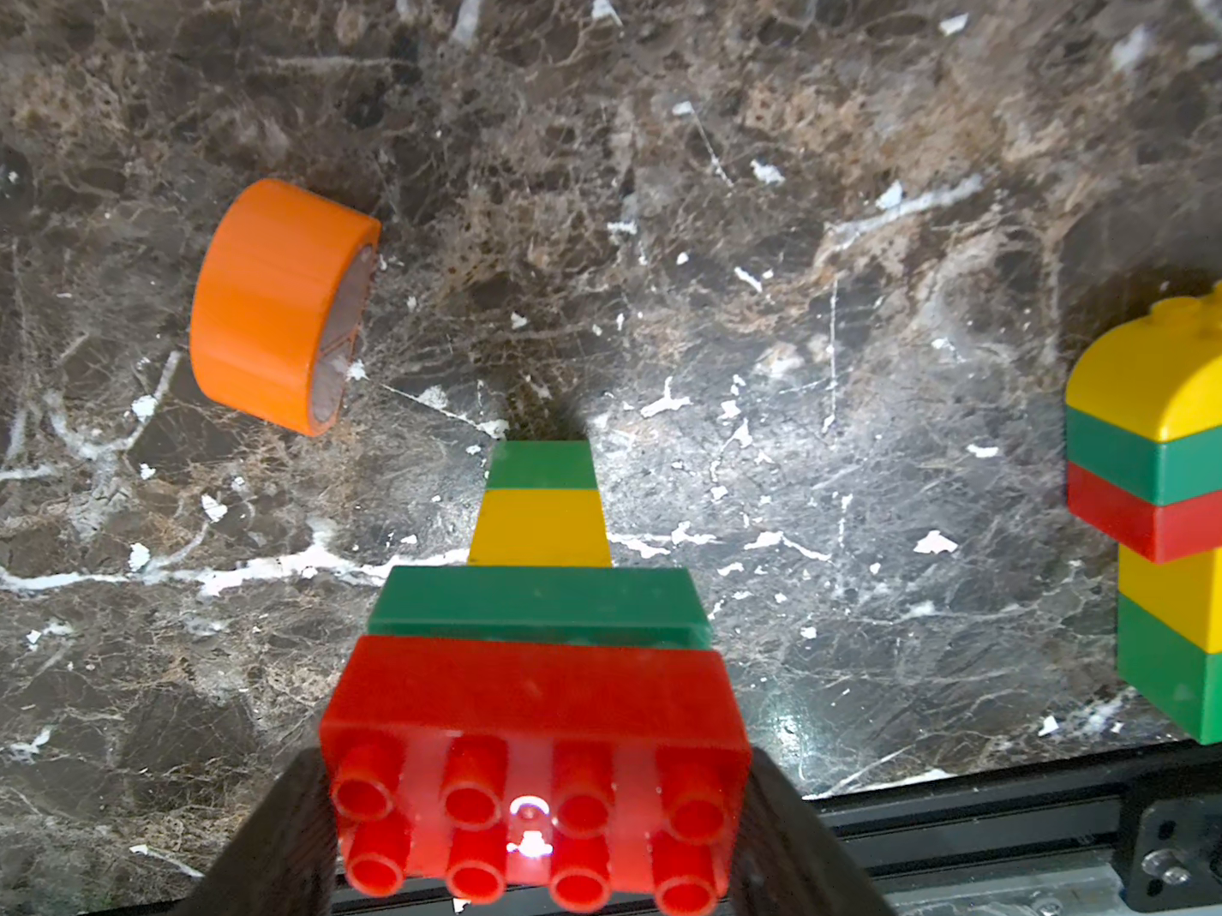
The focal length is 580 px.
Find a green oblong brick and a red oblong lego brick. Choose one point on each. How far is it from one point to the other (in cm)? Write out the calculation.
Green oblong brick: at (621, 607), depth ≈ 10.8 cm
Red oblong lego brick: at (644, 707), depth ≈ 8.8 cm
Difference across the image ≈ 0.9 cm
Depth difference = 10.8 - 8.8 = 2.0 cm
Total distance = √(difference across the image² + depth difference²) = √(0.9² + 2.0²) = 2.2 cm
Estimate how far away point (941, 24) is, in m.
0.147
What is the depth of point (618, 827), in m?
0.087
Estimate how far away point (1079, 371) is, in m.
0.176
